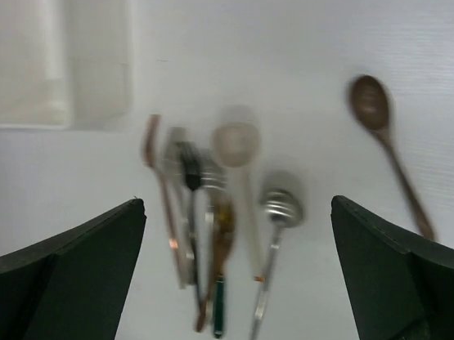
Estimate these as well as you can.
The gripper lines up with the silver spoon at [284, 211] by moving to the right.
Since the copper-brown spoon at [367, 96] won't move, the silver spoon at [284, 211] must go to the right in the image to meet it.
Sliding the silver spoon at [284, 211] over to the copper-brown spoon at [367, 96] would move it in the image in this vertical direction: up.
